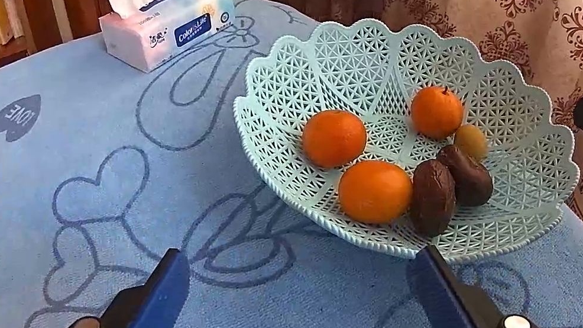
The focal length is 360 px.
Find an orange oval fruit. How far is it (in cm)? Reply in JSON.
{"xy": [438, 111], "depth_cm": 24.5}
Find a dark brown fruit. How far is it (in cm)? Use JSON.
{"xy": [434, 199], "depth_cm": 18.1}
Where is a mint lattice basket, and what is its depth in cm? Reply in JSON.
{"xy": [362, 68], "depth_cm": 29.0}
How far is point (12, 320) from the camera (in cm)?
14.4
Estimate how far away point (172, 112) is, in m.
0.279
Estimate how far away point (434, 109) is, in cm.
24.6
